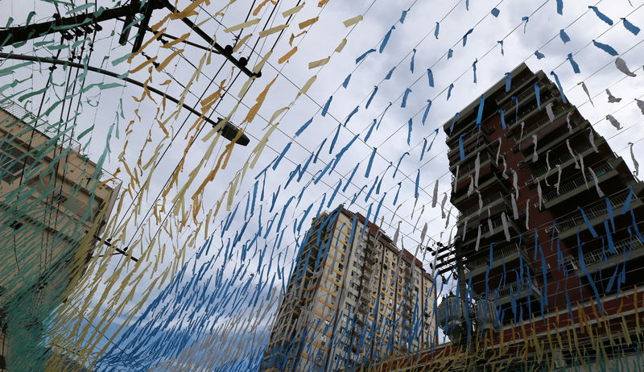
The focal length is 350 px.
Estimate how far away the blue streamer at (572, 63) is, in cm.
525.8
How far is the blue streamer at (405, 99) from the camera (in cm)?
594.1
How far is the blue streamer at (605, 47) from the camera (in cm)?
498.8
